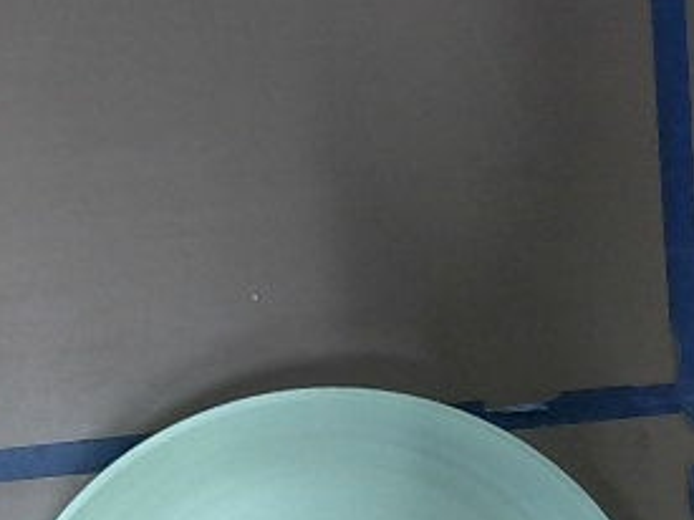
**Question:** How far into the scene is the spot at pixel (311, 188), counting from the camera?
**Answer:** Approximately 34.8 centimeters.

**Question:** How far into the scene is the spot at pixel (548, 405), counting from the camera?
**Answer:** Approximately 35.3 centimeters.

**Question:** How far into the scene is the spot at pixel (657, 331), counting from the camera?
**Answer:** Approximately 35.4 centimeters.

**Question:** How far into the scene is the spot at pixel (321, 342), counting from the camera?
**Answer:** Approximately 35.0 centimeters.

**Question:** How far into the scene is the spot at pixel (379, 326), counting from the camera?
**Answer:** Approximately 35.0 centimeters.

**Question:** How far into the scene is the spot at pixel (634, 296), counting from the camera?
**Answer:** Approximately 35.3 centimeters.

